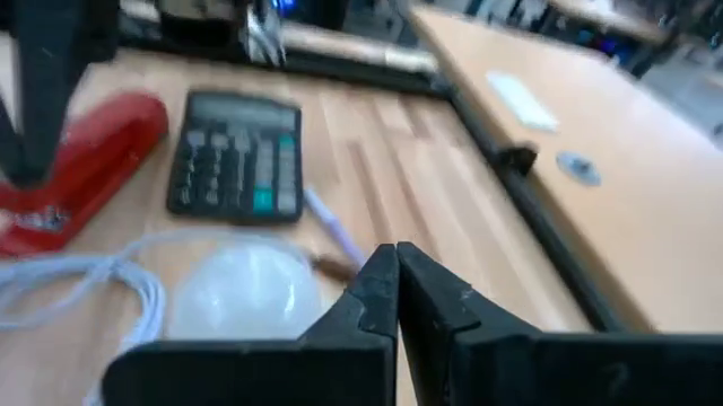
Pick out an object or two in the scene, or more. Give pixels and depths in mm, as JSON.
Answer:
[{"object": "black calculator", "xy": [235, 152], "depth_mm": 359}]

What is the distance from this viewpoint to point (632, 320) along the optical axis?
399mm

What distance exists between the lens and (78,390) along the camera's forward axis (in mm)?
215

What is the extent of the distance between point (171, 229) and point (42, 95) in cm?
21.4

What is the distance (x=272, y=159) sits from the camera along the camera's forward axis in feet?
1.21

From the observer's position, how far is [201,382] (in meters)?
0.04

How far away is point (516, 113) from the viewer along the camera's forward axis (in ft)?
2.25

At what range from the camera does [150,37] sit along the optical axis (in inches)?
18.61

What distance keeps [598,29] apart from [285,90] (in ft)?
9.12

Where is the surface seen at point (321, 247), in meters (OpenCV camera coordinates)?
(-0.037, 0.041, 0.339)

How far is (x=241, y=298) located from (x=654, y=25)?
3.53 meters

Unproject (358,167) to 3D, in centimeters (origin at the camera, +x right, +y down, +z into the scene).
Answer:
(-0.3, -4.3, 44.2)

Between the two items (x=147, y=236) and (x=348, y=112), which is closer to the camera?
(x=147, y=236)

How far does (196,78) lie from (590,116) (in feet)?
2.57

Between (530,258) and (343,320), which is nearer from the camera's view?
(343,320)

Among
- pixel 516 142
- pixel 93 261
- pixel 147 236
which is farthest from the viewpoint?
pixel 516 142

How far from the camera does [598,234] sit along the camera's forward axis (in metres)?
0.48

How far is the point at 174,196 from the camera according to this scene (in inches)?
12.46
